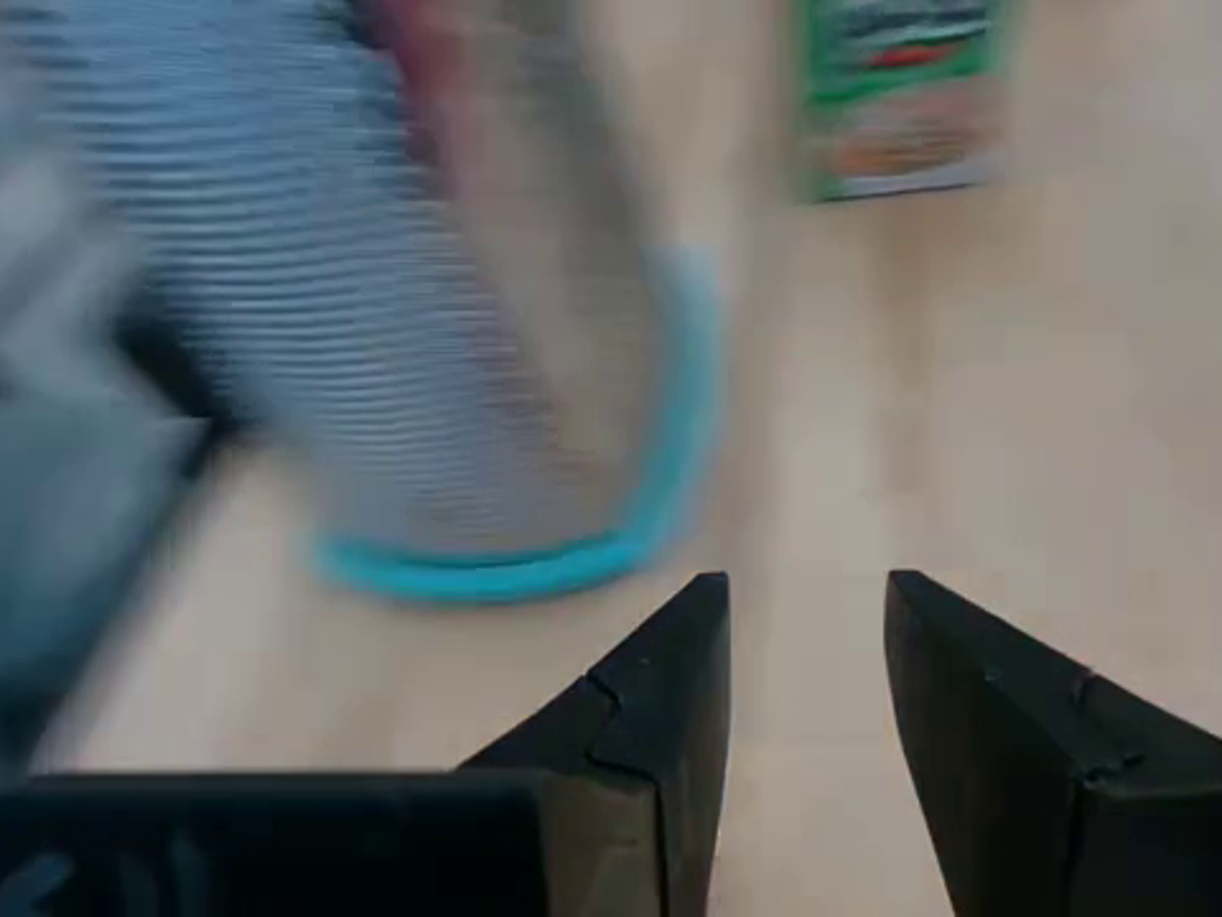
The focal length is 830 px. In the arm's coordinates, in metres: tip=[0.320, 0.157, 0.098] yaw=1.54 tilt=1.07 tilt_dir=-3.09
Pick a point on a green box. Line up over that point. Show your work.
Green box: at (899, 54)
Where the gripper would land: (839, 836)
Gap right in the picture ≈ 0.046 m
Gap up in the picture ≈ 0.239 m
Picture right, in the arm's axes = (cos(yaw), sin(yaw)) = (cos(1.54), sin(1.54)) = (0.031, 1.000)
Picture up, in the arm's axes = (-sin(yaw), cos(yaw)) = (-1.000, 0.031)
Move = gap right · picture right + gap up · picture up = 0.046 · (0.031, 1.000) + 0.239 · (-1.000, 0.031) = (-0.238, 0.053) m
Target = tip + move = (0.320, 0.157) + (-0.238, 0.053) = (0.082, 0.210) m
Distance to move = √((-0.238)² + 0.053²) = 0.244 m
Already lined up (within 0.02 m)? 0.244 ≥ 0.02, so no
